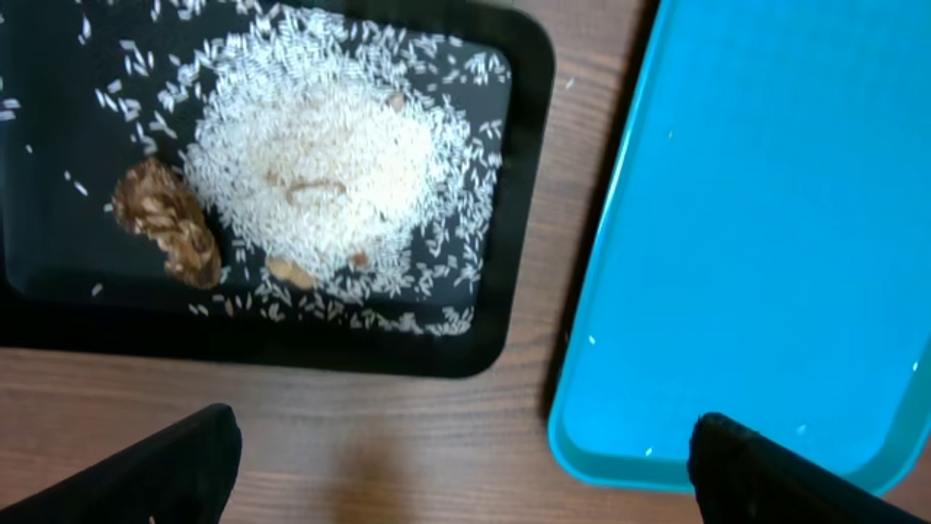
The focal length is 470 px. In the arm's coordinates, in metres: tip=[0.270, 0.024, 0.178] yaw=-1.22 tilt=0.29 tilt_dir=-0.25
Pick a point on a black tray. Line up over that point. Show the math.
Black tray: pixel (47, 322)
Spot straight below the gripper: (413, 253)
Offset right in the picture ≈ -0.186 m
Offset up in the picture ≈ -0.029 m
Picture right, in the arm's axes = (cos(yaw), sin(yaw)) = (cos(-1.22), sin(-1.22)) = (0.344, -0.939)
Picture up, in the arm's axes = (-sin(yaw), cos(yaw)) = (0.939, 0.344)
Move = offset right × picture right + offset up × picture up = -0.186 × (0.344, -0.939) + (-0.029) × (0.939, 0.344) = (-0.091, 0.165) m
Target = tip + move = (0.270, 0.024) + (-0.091, 0.165) = (0.179, 0.189) m
Length of the move = √((-0.091)² + 0.165²) = 0.188 m
Lined up before the move (within 0.02 m)? 0.188 ≥ 0.02, so no
